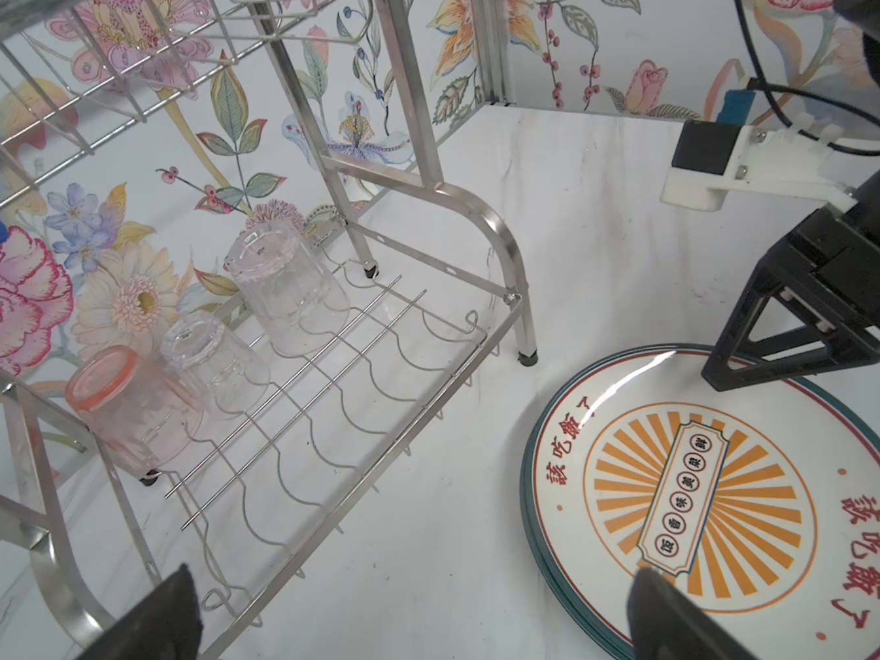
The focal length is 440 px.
(1) If someone blew on the dish rack @ (304,452) from the side facing the middle of the photo, which way would it drift in the image, left or right?
A: left B: right
Solution: A
(2) Would the centre of the photo get closer to the dish rack @ (304,452) if the dish rack @ (304,452) were nudged slightly rightward?
A: no B: yes
Solution: B
